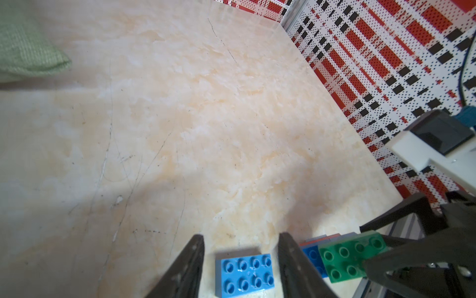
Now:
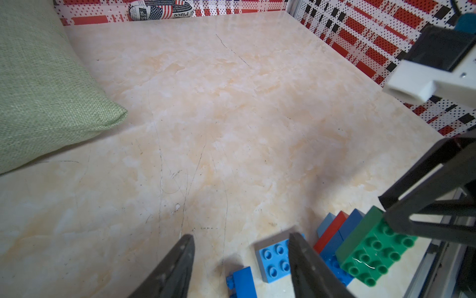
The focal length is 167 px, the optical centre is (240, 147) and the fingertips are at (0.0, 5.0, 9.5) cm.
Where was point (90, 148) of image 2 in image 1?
[4, 98]
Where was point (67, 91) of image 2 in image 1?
out of view
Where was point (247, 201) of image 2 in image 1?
[207, 205]
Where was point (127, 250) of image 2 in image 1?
[28, 249]
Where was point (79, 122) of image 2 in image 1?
out of view
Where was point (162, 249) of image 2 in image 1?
[85, 253]
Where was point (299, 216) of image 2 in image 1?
[259, 230]
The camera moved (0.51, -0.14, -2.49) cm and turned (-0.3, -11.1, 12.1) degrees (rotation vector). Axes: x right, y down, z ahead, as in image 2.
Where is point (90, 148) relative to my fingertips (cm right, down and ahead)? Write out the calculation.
Match in image 1: (4, 98)
Lens distortion: small
With the camera's turn undone = (4, 98) rotated by (0.3, 11.1, -12.1) degrees = (77, 145)
Parallax in x = 77 − 90 = -13 px
Pixels from centre = 77 − 240 = -163 px
Depth = (focal length × move right − pixels from centre × move ahead) / parallax = (167 × 0.51 − (-163) × (-2.49)) / (-13) = (85.17 − 405.87) / (-13) = -320.7 / (-13) = 24.7 cm
Right of the camera = (x − centre x) × depth / focal length = (90 − 240) × 24.7 / 167 = -22.2 cm
Down from the camera = (y − centre y) × depth / focal length = (148 − 147) × 24.7 / 167 = 0.1 cm
Offset = (right, down, depth) − fingertips = (-22.2, 0.1, 24.7) − (0.0, 5.0, 9.5) = (-22.2, -4.9, 15.2) cm
Between the fingers? no
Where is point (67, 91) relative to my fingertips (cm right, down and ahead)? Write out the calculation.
Match in image 1: out of view, so can't triangulate
Estimated depth ≈ 15.3 cm
Right of the camera ≈ -15.9 cm
Down from the camera ≈ -4.8 cm
Offset = (right, down, depth) − fingertips = (-15.9, -4.8, 15.3) − (0.0, 5.0, 9.5) = (-15.9, -9.8, 5.8) cm
Between the fingers? no
